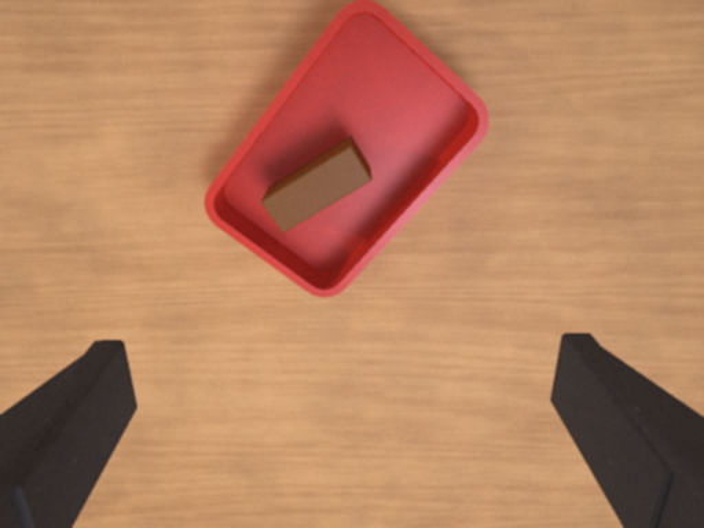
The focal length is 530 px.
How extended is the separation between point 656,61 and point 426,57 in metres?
0.15

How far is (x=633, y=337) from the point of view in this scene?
16.31 inches

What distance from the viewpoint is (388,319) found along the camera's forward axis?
409 millimetres

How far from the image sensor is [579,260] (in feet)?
1.27

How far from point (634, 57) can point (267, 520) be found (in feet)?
1.58

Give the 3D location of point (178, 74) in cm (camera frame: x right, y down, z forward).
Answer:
(-11.2, -12.2, 33.9)

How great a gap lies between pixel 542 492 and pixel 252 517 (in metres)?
0.27

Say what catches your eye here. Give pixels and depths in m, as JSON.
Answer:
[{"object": "block", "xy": [316, 184], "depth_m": 0.325}, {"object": "tray", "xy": [385, 128], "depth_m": 0.348}]

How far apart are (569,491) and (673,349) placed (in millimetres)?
162

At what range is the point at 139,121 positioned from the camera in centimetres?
35.0

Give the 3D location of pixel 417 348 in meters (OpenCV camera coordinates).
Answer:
(0.052, 0.067, 0.420)

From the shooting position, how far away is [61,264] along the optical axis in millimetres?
393

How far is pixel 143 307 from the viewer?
40.7cm

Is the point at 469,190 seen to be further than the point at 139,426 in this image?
No

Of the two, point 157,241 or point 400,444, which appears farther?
point 400,444

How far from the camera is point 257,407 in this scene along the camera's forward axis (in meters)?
0.44

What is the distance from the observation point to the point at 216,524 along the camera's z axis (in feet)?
1.64

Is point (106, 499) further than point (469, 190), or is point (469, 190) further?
point (106, 499)
